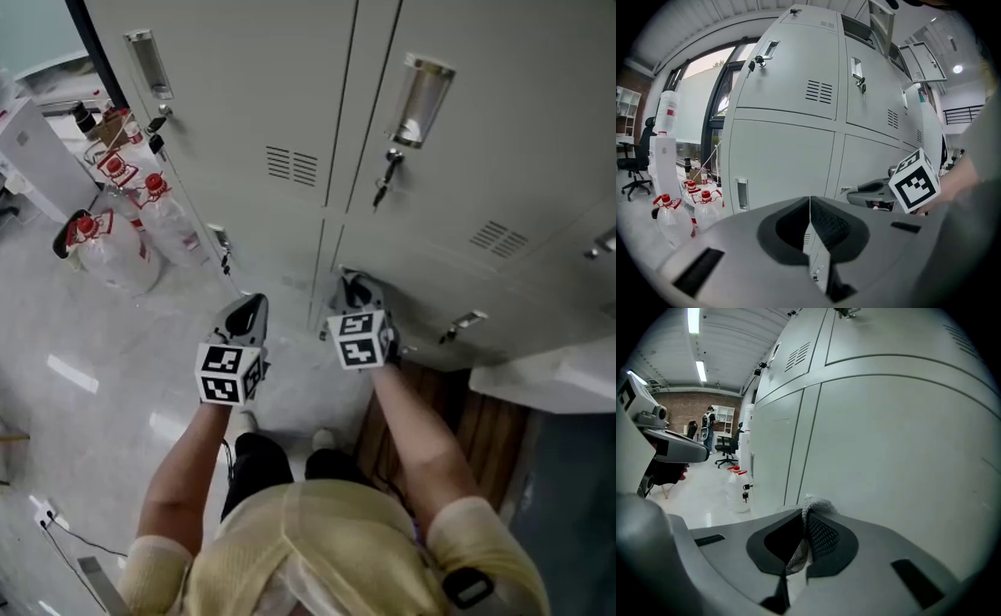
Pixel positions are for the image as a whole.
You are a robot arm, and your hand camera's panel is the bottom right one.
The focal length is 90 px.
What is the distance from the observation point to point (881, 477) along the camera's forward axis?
0.205 ft

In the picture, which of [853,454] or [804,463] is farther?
[804,463]

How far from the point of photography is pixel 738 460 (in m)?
1.403

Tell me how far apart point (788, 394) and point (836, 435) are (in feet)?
0.414

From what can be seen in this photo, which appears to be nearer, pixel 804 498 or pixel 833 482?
pixel 833 482

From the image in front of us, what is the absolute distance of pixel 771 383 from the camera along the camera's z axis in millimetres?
195

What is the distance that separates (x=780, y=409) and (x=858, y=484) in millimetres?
174

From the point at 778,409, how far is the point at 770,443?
7.4cm

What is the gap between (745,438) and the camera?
1.263 metres

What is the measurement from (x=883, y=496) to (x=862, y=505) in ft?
0.067

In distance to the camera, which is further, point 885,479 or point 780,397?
point 780,397

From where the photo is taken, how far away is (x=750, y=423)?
1.300 m

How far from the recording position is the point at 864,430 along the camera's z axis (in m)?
0.069

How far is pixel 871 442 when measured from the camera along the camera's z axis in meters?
0.066

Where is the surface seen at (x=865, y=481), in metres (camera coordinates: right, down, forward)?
(0.052, 0.017, 0.072)

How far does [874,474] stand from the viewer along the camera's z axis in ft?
0.218

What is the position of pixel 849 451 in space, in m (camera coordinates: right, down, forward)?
(0.040, -0.011, 0.081)
